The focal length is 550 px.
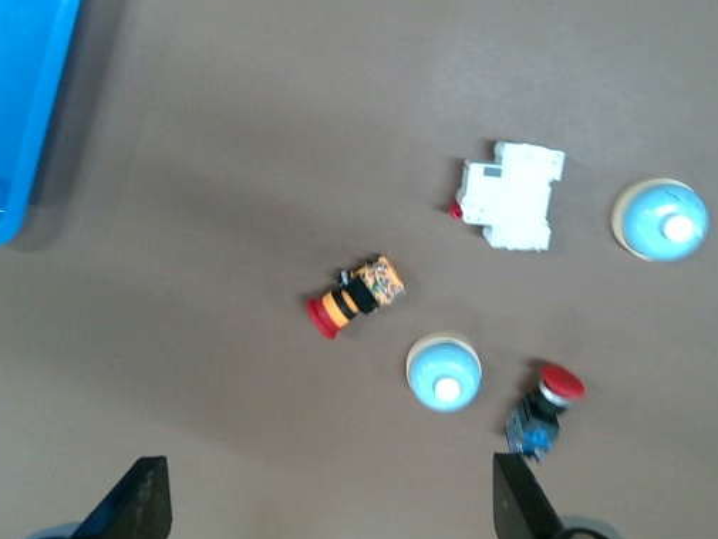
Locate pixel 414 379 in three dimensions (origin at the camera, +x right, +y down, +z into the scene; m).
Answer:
(0.046, 0.090, 0.454)

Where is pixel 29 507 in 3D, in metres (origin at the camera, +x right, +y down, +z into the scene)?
(-0.333, 0.240, 0.558)

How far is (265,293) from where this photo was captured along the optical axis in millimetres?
473

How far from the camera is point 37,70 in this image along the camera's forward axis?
42.7 cm

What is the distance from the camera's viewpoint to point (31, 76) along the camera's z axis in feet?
1.409

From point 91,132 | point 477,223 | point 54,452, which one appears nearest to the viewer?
point 477,223

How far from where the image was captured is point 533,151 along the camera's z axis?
0.392 m

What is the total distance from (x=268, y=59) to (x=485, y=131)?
17.6 centimetres

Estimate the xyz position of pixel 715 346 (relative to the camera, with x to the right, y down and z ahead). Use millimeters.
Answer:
(303, 65, 460)

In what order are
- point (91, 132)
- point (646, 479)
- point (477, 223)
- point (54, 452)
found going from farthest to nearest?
1. point (54, 452)
2. point (646, 479)
3. point (91, 132)
4. point (477, 223)

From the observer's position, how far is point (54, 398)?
1.702 ft

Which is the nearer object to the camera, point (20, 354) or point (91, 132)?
point (91, 132)

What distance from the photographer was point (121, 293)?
0.483 m

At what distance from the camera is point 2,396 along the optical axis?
1.711ft

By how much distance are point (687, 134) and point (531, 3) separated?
0.513 ft

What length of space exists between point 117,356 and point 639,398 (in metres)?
0.467

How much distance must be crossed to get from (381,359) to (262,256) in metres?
0.136

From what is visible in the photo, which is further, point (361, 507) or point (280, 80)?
point (361, 507)

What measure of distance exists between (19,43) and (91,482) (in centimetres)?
40.3

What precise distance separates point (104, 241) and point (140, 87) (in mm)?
133

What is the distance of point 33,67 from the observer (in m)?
0.427

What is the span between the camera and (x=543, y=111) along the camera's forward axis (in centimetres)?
41.6

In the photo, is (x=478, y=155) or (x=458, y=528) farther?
(x=458, y=528)
